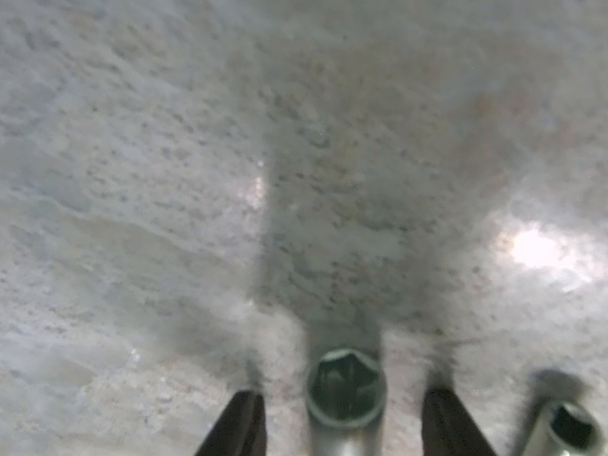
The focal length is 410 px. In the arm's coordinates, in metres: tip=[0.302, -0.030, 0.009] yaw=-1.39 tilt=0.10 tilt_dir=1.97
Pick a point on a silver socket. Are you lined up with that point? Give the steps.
Silver socket: pixel (343, 441)
Where the gripper would land: (343, 412)
Gap right in the image ≈ 0.001 m
Gap up in the image ≈ 0.009 m (measured parallel to the ground, though from here the point appears below the landing spot)
Image right, in the arm's axes = (cos(yaw), sin(yaw)) = (cos(-1.39), sin(-1.39)) = (0.180, -0.984)
Image up, in the arm's axes = (-sin(yaw), cos(yaw)) = (0.984, 0.180)
Move = gap right × image right + gap up × image up = 0.001 × (0.180, -0.984) + 0.009 × (0.984, 0.180) = (0.009, 0.001) m
Goal = tip + move = (0.302, -0.030) + (0.009, 0.001) = (0.311, -0.029) m
Length of the move = √(0.009² + 0.001²) = 0.009 m
Lined up (within 0.02 m)? 0.009 < 0.02, so yes
